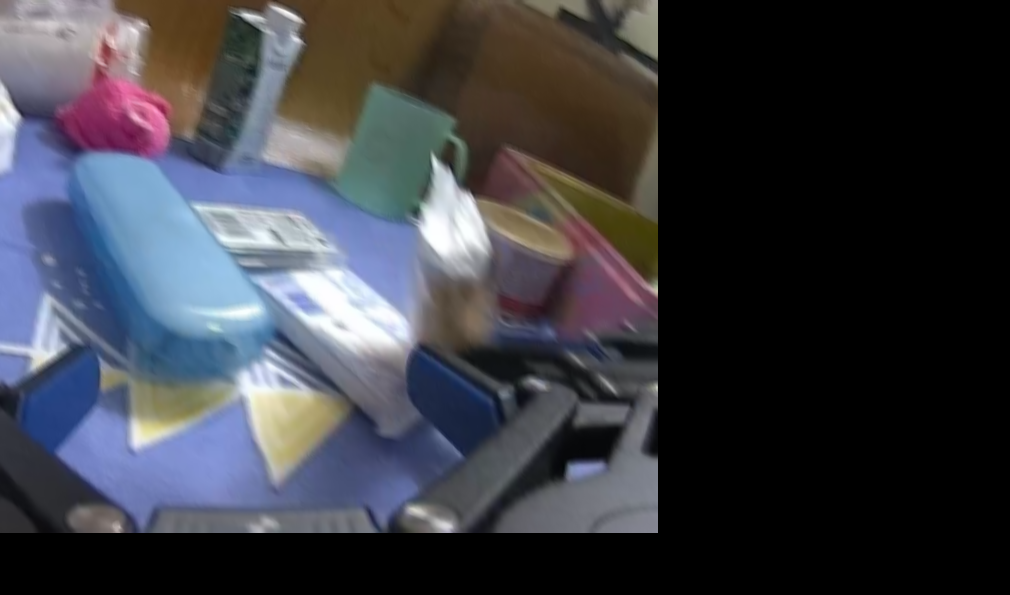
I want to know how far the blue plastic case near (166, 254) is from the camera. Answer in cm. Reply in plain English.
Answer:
The blue plastic case near (166, 254) sits 20.8cm from the camera.
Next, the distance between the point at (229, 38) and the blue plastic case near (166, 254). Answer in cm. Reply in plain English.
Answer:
The vector from the point at (229, 38) to the blue plastic case near (166, 254) has a length of 25.1cm.
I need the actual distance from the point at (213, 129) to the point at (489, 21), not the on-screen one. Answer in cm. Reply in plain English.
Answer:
The distance separating the point at (213, 129) and the point at (489, 21) is roughly 30.2cm.
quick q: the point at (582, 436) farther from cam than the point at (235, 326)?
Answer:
no
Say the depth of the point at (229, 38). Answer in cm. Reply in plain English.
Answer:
The camera sees the point at (229, 38) at a depth of 39.3cm.
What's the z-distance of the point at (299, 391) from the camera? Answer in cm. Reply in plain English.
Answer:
In this image, the depth of the point at (299, 391) is roughly 22.4cm.
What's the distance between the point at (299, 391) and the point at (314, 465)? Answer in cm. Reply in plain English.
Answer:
The point at (299, 391) and the point at (314, 465) sit about 4.0cm from each other.
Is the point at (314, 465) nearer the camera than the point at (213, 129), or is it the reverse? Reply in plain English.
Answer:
Comparing how far the point at (314, 465) and the point at (213, 129) are from the camera, the nearer is the point at (314, 465).
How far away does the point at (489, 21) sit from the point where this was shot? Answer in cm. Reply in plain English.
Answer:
Judging by eye, the point at (489, 21) is 50.5cm from the camera.
